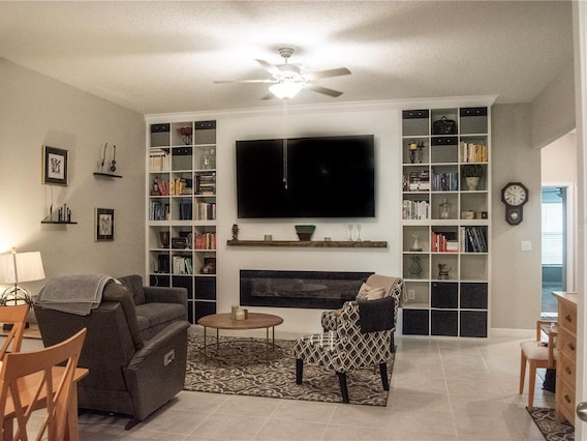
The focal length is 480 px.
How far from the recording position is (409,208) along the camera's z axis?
20.1 feet

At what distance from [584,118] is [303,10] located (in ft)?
8.85

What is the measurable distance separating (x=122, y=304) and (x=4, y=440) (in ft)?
3.62

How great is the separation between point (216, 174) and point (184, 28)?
3030 millimetres

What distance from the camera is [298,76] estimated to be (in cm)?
410

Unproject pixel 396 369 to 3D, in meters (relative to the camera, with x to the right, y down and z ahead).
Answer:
(1.01, 1.45, 4.76)

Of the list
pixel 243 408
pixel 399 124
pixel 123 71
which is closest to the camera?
pixel 243 408

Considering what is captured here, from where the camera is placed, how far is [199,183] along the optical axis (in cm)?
673

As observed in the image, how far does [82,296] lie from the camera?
3.10 m

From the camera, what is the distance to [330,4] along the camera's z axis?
11.2 ft

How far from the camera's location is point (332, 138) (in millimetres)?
6180

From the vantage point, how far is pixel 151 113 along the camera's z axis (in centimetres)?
667

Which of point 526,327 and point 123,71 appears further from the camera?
point 526,327

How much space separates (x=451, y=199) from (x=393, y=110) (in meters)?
1.35

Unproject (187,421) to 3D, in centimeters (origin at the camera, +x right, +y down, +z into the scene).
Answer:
(-76, 144, 345)

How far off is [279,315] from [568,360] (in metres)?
3.75

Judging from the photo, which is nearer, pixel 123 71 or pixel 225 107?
pixel 123 71

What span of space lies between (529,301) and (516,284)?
27cm

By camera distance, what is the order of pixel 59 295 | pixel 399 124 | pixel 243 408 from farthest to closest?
pixel 399 124 → pixel 243 408 → pixel 59 295

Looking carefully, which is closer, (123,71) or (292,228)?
(123,71)

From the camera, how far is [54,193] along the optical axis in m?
5.00

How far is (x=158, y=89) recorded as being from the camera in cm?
548

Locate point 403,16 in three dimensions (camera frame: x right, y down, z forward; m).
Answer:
(0.81, -1.51, 3.59)
